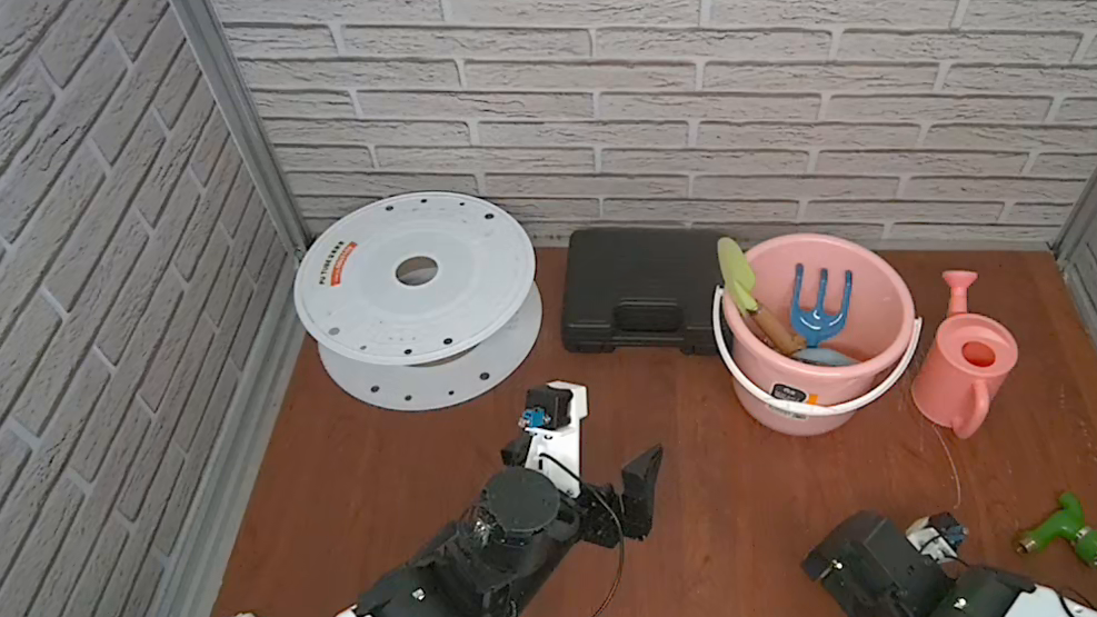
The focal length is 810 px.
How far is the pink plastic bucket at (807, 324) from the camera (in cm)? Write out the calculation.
True size ~ 24.7 cm
Endpoints: (735, 396), (879, 252)
Size in the image = sqrt((879 - 735)**2 + (396 - 252)**2) = 204 px
Distance from the camera = focal length * true size / size in the image = 810 * 24.7 / 204 = 98.1 cm
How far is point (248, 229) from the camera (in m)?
1.12
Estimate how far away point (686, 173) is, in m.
1.16
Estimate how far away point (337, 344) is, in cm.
98.3
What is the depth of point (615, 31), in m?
0.99
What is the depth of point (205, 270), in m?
1.01
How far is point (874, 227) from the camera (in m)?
1.26
